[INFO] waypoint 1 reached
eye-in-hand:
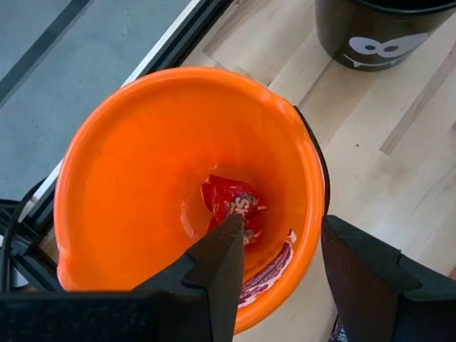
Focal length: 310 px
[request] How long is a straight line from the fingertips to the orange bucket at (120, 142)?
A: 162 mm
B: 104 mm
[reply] A
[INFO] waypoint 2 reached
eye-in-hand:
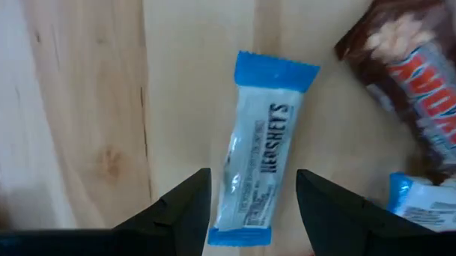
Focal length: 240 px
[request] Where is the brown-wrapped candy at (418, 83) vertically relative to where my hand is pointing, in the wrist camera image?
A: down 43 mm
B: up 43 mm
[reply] B
